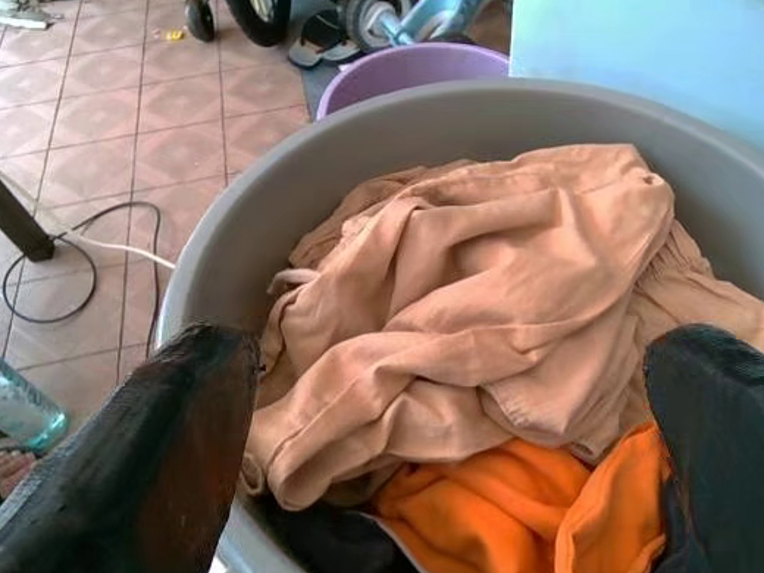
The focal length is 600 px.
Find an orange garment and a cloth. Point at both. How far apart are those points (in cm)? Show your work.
Orange garment: at (516, 514), depth: about 25.7 cm
Cloth: at (460, 316), depth: about 26.4 cm
Gap across the image: about 8.9 cm
Depth gap = 26.4 - 25.7 = 0.7 cm
Distance = sqrt(gap across the image^2 + depth gap^2) = sqrt(8.9^2 + 0.7^2) = 8.9 cm
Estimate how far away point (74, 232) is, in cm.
109.6
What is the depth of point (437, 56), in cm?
90.7
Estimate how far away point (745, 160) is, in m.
0.320
